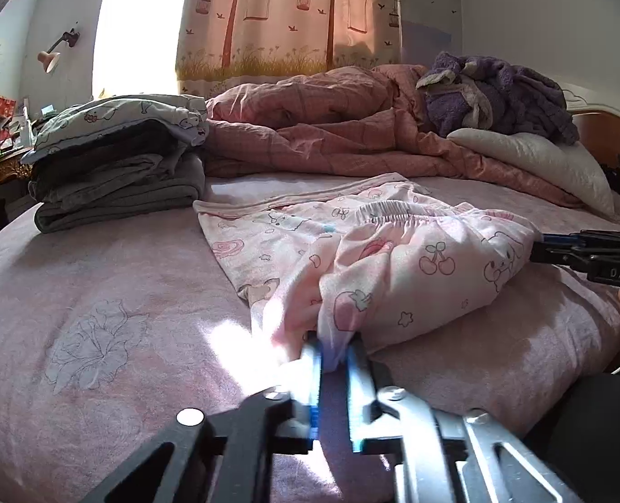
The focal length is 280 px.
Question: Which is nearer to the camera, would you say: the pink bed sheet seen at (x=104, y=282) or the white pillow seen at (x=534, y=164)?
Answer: The pink bed sheet

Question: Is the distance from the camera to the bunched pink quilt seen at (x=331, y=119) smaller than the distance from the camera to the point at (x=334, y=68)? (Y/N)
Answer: Y

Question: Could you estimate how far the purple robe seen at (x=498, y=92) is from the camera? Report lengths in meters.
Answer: 0.520 m

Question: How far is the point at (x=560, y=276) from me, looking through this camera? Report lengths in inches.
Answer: 7.0 in

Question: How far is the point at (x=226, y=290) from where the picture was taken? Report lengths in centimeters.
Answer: 17.4 cm

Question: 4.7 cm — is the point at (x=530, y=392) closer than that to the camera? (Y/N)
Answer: N

